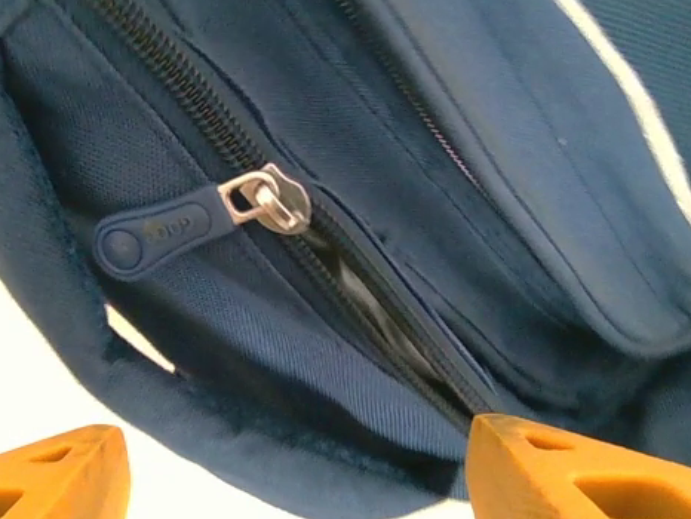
<question>Find the depth of the point at column 521, row 319. Answer in cm. Reply in plain English.</question>
<answer>About 16.8 cm from the camera.</answer>
<question>Which object has the greater depth, the point at column 590, row 230 or the point at column 147, row 169? Reply in plain English.</question>
<answer>It would be the point at column 590, row 230.</answer>
<question>In terms of distance from the camera, does the point at column 350, row 184 exceed the point at column 34, row 214? Return a boolean.</question>
<answer>True</answer>
<question>Check whether the distance from the camera to the point at column 453, row 132 is below 7 cm. Return a boolean.</question>
<answer>False</answer>
<question>does the point at column 141, row 472 exceed 50 cm in distance from the camera
Return a boolean.</question>
<answer>False</answer>
<question>If you measured straight from the point at column 350, row 184 to the point at column 34, row 214 with a ruler, what would you get? Answer in cm. Reply in plain English.</question>
<answer>Approximately 7.1 cm.</answer>
